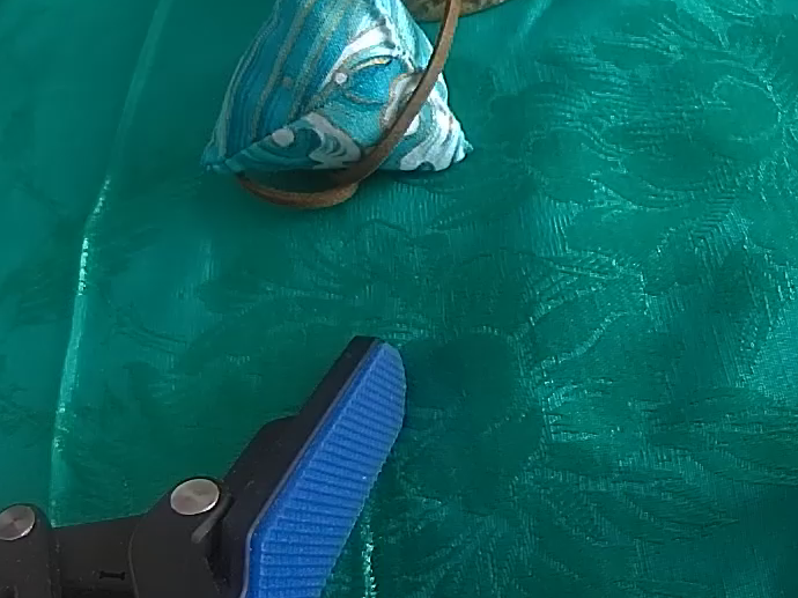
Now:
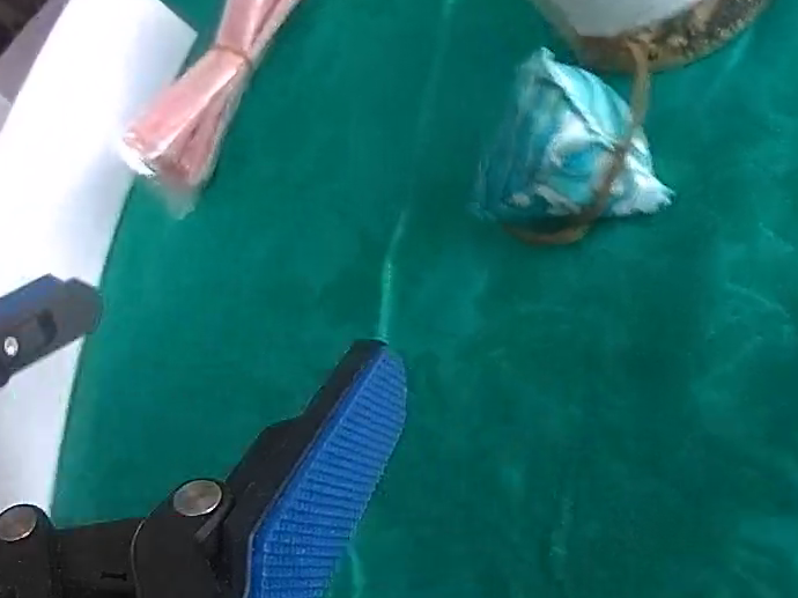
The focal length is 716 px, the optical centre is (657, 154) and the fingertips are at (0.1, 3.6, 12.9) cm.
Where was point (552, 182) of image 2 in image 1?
[331, 109]
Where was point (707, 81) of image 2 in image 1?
[506, 30]
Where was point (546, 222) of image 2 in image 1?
[307, 175]
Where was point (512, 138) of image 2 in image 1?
[285, 45]
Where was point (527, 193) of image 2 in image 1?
[293, 127]
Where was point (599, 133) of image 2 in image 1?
[400, 49]
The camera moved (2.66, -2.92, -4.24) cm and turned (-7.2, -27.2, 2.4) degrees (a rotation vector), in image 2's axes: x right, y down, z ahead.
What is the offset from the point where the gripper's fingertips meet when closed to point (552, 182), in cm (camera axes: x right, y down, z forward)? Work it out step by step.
Match in image 1: (331, 109)
Lens distortion: noticeable, but triangulation still works here
With the camera's turn undone = (331, 109) rotated by (7.2, 27.2, -2.4) degrees = (686, 30)
Parallax in y = 30 - 182 = -152 px
Pixels from centre = 30 - 154 = -124 px
Depth = (focal length * move down - pixels from centre * move ahead) / parallax = (716 * (-2.92) - (-124) * (-4.24)) / (-152) = (-2090.72 - 525.76) / (-152) = -2616.48 / (-152) = 17.2 cm
Right of the camera = (x - centre x) * depth / focal length = (552 - 657) * 17.2 / 716 = -2.5 cm
Down from the camera = (y - centre y) * depth / focal length = (182 - 154) * 17.2 / 716 = 0.7 cm
Offset = (right, down, depth) - fingertips = (-2.5, 0.7, 17.2) - (0.1, 3.6, 12.9) = (-2.6, -2.9, 4.3) cm
Between the fingers? no
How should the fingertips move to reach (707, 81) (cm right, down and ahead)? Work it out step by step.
Match in image 1: (506, 30)
Lens distortion: small
With the camera's turn undone = (506, 30) rotated by (7.2, 27.2, -2.4) degrees = (846, -70)
Parallax in y = -70 - 81 = -151 px
Pixels from centre = -70 - 154 = -224 px
Depth = (focal length * move down - pixels from centre * move ahead) / parallax = (716 * (-2.92) - (-224) * (-4.24)) / (-151) = (-2090.72 - 949.76) / (-151) = -3040.48 / (-151) = 20.1 cm
Right of the camera = (x - centre x) * depth / focal length = (707 - 657) * 20.1 / 716 = 1.4 cm
Down from the camera = (y - centre y) * depth / focal length = (81 - 154) * 20.1 / 716 = -2.0 cm
Offset = (right, down, depth) - fingertips = (1.4, -2.0, 20.1) - (0.1, 3.6, 12.9) = (1.3, -5.6, 7.2) cm
Between the fingers? no
